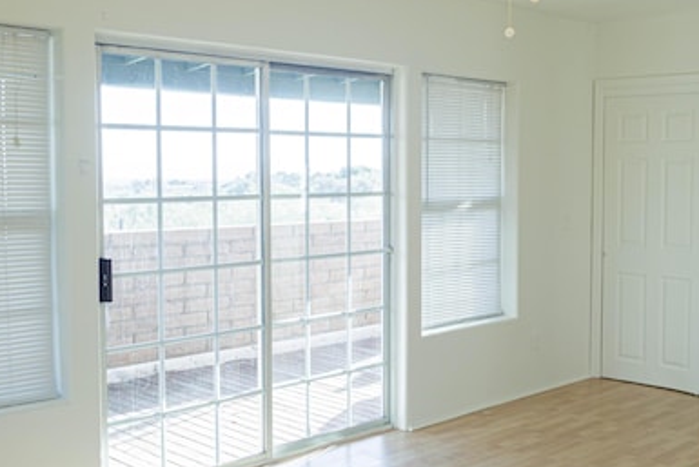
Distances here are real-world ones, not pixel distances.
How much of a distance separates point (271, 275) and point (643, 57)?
3142 mm

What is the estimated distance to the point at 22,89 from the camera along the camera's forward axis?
3.47 meters

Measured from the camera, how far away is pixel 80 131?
355cm

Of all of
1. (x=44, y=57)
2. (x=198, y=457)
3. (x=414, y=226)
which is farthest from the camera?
(x=414, y=226)

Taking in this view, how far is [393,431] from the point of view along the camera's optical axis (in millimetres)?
4924

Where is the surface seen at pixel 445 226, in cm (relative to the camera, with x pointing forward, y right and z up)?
(521, 60, 5)

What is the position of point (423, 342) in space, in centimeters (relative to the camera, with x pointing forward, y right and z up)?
(500, 44, -64)

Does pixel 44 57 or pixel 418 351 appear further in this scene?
pixel 418 351

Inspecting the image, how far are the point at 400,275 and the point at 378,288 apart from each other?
0.49 feet

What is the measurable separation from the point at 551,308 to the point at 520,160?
108 centimetres

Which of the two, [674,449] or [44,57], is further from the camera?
[674,449]

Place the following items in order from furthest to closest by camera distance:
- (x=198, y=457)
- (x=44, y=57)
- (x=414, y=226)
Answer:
(x=414, y=226), (x=198, y=457), (x=44, y=57)

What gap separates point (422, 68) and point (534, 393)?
2.36m

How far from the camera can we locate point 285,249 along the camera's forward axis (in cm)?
448

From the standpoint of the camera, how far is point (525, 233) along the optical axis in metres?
5.60

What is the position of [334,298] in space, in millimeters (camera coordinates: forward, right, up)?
(4717, -78, -361)

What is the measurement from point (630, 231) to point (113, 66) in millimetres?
3799

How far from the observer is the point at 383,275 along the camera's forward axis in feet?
16.2

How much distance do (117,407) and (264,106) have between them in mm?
1603

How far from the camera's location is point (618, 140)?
5.94 meters

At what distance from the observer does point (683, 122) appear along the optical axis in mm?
5611

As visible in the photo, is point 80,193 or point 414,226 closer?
point 80,193

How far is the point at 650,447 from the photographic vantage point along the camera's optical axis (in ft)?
15.1
